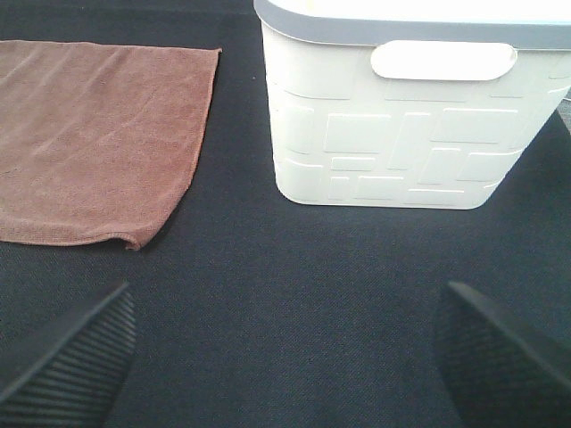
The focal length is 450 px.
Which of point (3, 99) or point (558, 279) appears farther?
point (3, 99)

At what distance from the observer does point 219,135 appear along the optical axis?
47.1 centimetres

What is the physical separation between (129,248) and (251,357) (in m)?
0.142

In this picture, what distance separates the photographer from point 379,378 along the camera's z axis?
0.322 m

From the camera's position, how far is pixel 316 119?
33.0 centimetres

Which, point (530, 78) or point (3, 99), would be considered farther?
point (3, 99)

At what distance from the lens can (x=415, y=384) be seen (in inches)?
12.59

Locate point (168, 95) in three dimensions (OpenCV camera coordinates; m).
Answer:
(-0.134, -0.117, 0.510)

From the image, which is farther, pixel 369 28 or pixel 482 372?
pixel 369 28

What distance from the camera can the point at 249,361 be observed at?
32.8cm

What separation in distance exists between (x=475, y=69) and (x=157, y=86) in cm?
36.0

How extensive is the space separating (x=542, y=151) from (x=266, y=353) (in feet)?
1.147

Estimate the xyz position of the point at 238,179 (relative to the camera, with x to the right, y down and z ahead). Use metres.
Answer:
(-0.046, -0.019, 0.434)

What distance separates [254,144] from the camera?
0.464 metres

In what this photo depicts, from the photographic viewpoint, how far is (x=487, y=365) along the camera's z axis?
3.58 inches

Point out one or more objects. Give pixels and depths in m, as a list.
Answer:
- towel (94, 137): 0.466 m
- white basket (401, 134): 0.338 m

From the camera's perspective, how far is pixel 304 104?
319 mm

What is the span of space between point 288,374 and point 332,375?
0.031 m
